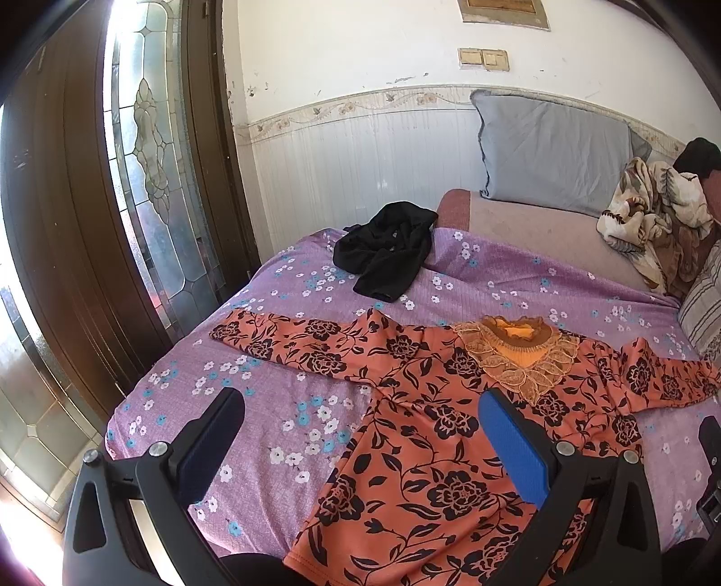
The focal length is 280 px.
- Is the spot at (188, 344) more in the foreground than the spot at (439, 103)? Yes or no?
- yes
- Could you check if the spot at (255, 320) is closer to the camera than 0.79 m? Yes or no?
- yes
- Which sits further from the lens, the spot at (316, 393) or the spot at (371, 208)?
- the spot at (371, 208)
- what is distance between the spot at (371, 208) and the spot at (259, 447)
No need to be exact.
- 0.94 m
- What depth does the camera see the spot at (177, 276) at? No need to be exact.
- 0.88 m
